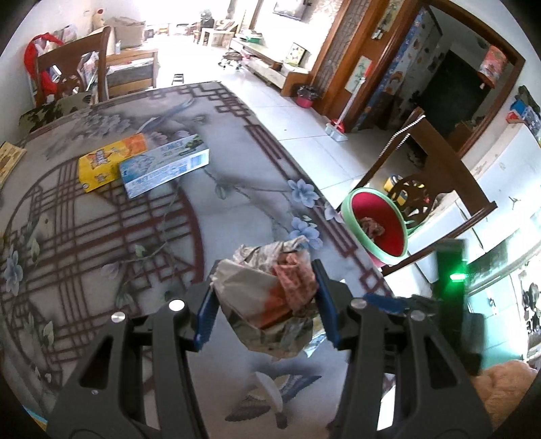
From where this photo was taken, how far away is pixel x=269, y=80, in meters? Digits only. 2.525
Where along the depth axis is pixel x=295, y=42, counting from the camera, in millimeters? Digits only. 2256
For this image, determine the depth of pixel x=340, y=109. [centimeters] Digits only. 215.8
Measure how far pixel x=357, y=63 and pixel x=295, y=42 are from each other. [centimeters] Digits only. 113.6
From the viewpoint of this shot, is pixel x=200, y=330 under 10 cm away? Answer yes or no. Yes
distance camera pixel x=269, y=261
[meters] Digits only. 0.106
